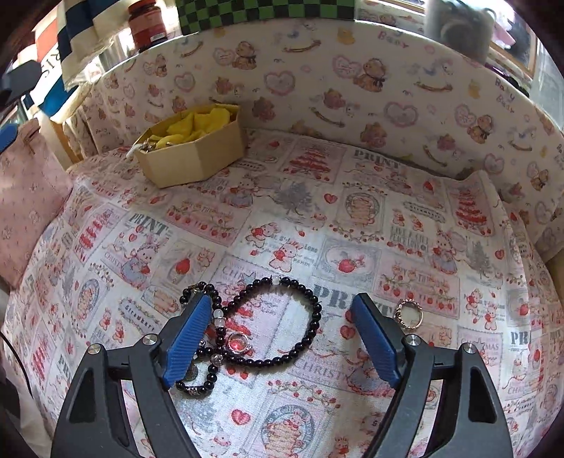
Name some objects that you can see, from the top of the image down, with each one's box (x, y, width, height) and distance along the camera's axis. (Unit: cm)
1. yellow cloth: [194, 107, 36, 27], 21.6 cm
2. yellow cloth: [167, 112, 27, 25], 22.6 cm
3. yellow cloth: [156, 134, 30, 15], 18.1 cm
4. black bead bracelet: [176, 276, 146, 120], 10.3 cm
5. ring: [227, 332, 24, 23], 11.4 cm

